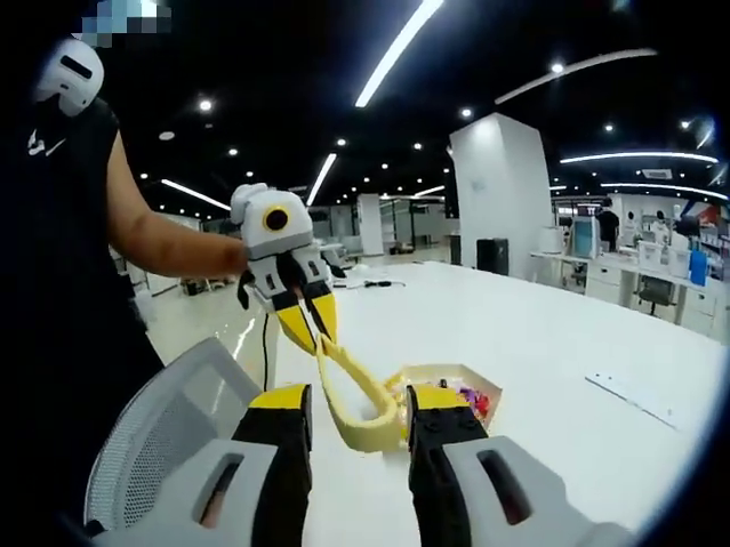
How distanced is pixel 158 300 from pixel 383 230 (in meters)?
5.92

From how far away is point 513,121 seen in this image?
2228 millimetres

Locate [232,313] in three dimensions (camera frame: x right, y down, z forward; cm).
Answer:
(-223.0, 66.4, 359.6)

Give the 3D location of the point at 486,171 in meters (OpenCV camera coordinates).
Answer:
(1.562, -1.318, 2.638)

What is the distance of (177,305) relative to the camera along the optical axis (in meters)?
3.98

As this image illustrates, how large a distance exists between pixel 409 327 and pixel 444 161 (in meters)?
5.00

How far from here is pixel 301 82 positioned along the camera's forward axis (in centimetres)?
199.3

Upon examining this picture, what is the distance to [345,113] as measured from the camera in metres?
2.78

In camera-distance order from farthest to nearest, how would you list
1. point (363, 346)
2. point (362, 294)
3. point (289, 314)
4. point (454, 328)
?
point (362, 294)
point (454, 328)
point (363, 346)
point (289, 314)

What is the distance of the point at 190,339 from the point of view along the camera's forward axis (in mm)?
2450

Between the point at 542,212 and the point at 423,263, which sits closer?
the point at 423,263

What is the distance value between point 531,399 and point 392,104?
3335 millimetres

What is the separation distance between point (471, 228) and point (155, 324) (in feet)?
17.26

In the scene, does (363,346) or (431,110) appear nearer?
(363,346)

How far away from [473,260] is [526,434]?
3.27 meters

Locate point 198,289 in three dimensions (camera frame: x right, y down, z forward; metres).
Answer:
(-4.071, 0.365, 4.883)

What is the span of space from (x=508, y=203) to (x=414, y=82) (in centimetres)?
179.5

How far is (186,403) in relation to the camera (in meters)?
0.22

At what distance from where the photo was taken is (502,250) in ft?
8.28

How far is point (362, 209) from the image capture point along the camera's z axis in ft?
18.99

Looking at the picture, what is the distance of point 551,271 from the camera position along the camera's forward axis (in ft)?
8.02

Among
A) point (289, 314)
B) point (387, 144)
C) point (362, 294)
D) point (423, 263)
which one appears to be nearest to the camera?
point (289, 314)

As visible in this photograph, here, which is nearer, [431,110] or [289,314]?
[289,314]
